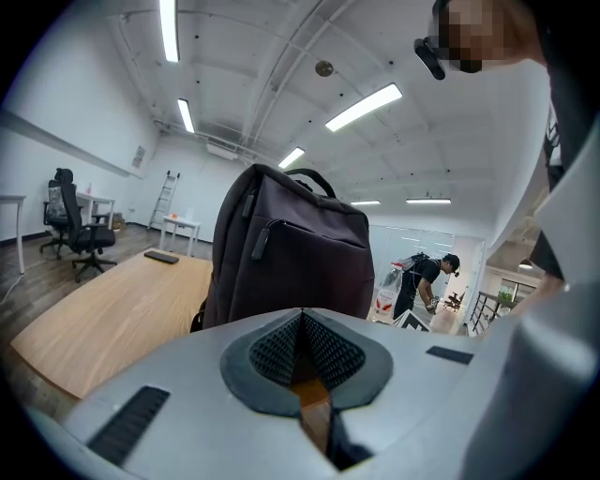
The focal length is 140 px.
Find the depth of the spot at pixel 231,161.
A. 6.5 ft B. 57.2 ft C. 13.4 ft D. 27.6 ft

C

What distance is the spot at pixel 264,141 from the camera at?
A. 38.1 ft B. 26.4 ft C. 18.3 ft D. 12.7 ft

D

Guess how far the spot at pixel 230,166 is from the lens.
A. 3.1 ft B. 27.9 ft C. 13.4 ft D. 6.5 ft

C

